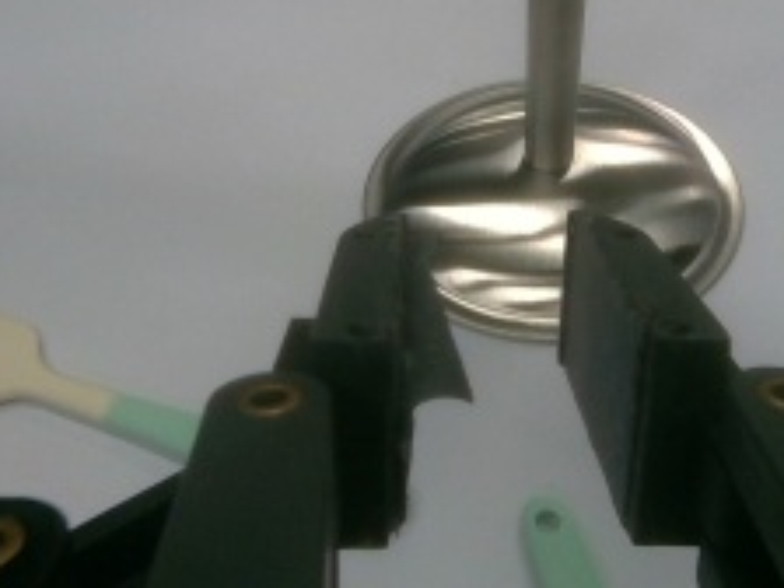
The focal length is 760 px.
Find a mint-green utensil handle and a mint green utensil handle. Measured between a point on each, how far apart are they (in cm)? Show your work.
Mint-green utensil handle: at (561, 561), depth ≈ 20.4 cm
Mint green utensil handle: at (159, 425), depth ≈ 25.0 cm
Gap in the image plane ≈ 12.6 cm
Depth gap = 25.0 − 20.4 = 4.6 cm
Total distance = √(gap in the image plane² + depth gap²) = √(12.6² + 4.6²) = 13.4 cm
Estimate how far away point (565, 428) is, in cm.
23.8
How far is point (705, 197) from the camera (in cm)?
29.4
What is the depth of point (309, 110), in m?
0.364
